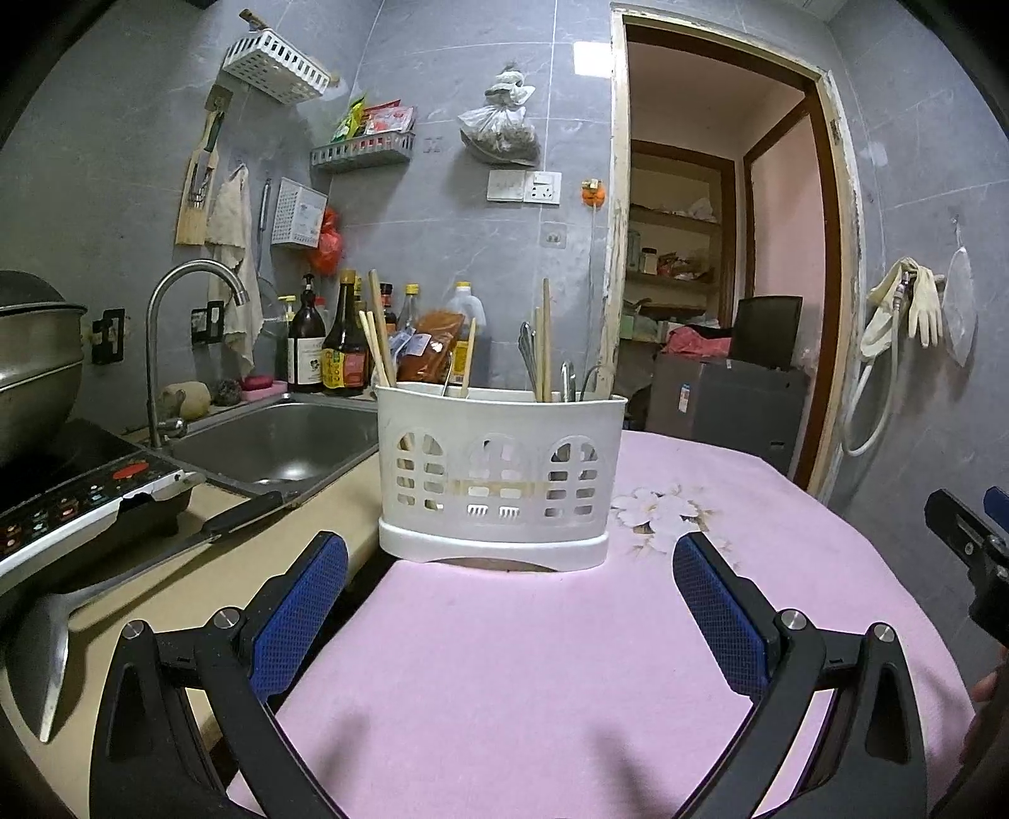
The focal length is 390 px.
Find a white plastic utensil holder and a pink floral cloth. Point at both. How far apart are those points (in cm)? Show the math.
White plastic utensil holder: at (492, 473), depth ~ 25.8 cm
Pink floral cloth: at (471, 692), depth ~ 16.0 cm
Offset in the image plane ~ 10.2 cm
Depth offset = 25.8 - 16.0 = 9.8 cm
Total distance = sqrt(offset in the image plane**2 + depth offset**2) = sqrt(10.2**2 + 9.8**2) = 14.1 cm
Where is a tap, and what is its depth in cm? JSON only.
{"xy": [173, 428], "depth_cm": 38.7}
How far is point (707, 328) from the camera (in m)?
1.798
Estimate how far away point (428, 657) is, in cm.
18.1
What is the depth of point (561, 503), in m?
0.267
